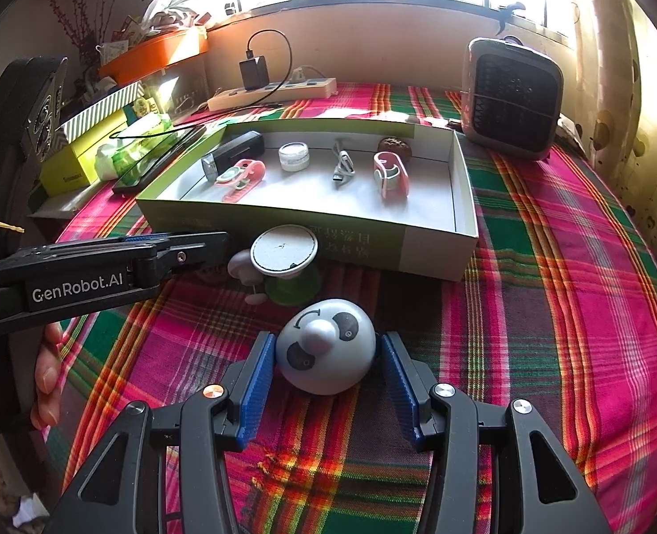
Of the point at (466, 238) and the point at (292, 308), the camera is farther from the point at (292, 308).
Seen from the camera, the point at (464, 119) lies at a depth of 25.1 cm.
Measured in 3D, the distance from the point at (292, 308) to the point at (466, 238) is 9.7 cm.
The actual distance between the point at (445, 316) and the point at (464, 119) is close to 24.5 cm.
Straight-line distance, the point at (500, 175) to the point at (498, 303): 15.6 cm.
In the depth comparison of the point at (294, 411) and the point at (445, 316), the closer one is the point at (294, 411).
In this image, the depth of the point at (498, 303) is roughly 13.4 cm.
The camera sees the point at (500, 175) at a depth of 21.9 cm.
